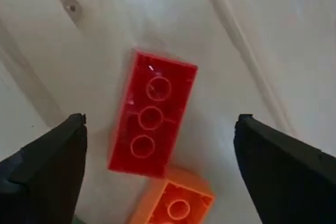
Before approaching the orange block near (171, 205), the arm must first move 1.0 centimetres right and 6.9 centimetres down.
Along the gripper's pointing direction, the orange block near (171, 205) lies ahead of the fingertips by 3.1 centimetres.
